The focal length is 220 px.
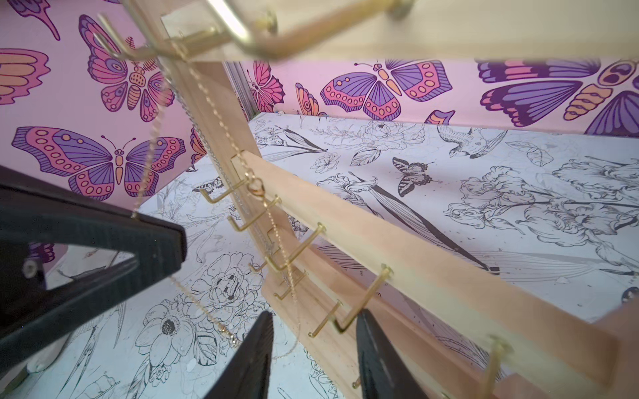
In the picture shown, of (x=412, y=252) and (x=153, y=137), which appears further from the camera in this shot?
(x=153, y=137)

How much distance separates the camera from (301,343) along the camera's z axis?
9.58 inches

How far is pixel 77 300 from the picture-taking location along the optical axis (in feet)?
0.254

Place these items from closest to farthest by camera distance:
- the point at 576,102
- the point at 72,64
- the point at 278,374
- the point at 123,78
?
1. the point at 278,374
2. the point at 576,102
3. the point at 72,64
4. the point at 123,78

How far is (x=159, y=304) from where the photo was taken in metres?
0.323

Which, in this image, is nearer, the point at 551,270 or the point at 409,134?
the point at 551,270

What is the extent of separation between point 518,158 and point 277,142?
47.3 cm

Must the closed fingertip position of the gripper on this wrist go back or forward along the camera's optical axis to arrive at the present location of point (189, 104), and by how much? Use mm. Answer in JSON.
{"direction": "forward", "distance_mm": 60}

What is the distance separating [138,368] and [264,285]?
169 mm

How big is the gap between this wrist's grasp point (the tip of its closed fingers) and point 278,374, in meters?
0.184

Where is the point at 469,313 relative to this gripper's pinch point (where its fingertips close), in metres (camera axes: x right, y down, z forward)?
(0.057, -0.010, -0.012)

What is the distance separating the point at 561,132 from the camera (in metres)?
0.373

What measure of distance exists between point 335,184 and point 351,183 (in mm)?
30

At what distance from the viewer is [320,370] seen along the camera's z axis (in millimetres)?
222

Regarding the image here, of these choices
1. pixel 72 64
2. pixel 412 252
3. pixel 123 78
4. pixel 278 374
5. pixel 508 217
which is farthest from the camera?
pixel 123 78

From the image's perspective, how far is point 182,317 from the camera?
0.985ft

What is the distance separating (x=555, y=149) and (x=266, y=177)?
0.443m

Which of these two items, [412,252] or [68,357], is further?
[68,357]

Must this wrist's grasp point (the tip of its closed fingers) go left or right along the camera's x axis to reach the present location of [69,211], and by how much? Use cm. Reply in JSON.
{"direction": "left", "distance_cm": 8.3}

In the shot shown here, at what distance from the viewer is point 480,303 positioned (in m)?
0.080

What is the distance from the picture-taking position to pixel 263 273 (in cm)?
31.6

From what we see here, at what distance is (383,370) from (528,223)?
1.049ft

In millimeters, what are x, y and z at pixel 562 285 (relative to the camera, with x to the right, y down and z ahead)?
(247, 83, 222)

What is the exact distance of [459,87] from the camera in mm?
427

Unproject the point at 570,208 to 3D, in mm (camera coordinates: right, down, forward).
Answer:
(313, 15, 273)

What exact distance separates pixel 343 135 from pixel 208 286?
0.389 metres

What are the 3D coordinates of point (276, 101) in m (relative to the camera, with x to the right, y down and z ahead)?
(-0.119, -0.280, 0.720)
